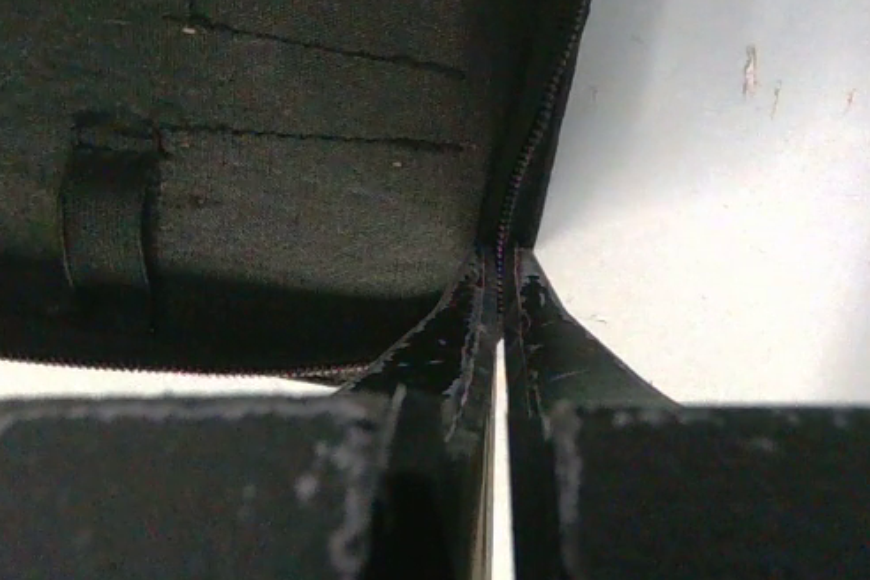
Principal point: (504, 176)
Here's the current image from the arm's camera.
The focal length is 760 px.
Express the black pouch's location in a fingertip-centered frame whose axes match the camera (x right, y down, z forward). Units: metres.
(-0.067, -0.021, 0.006)

